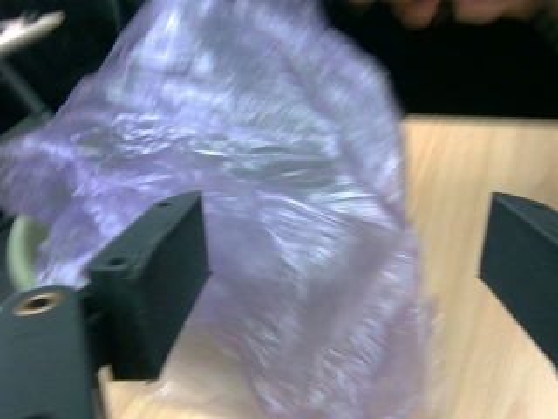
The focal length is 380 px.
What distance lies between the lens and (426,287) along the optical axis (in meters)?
0.33

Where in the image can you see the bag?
[276,175]

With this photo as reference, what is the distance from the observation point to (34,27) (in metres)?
1.42

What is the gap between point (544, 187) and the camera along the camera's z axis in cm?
36.1

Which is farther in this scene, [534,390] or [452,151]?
[452,151]

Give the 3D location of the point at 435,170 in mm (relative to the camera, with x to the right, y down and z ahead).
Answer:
(183, -46, 429)

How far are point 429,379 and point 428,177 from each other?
23.1 cm

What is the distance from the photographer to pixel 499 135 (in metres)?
0.43

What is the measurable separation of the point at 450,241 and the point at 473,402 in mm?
147

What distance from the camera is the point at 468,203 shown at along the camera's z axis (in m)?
0.38

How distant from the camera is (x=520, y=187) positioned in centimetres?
37.1

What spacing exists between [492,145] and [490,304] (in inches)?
8.47

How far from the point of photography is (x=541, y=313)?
7.5 centimetres

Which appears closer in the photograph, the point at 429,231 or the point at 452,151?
the point at 429,231

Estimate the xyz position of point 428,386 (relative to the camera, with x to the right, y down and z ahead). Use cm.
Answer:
(11.1, 13.2, 27.2)

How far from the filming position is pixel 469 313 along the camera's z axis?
11.78 inches

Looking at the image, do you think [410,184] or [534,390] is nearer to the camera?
[534,390]

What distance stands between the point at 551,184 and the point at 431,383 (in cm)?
24.4
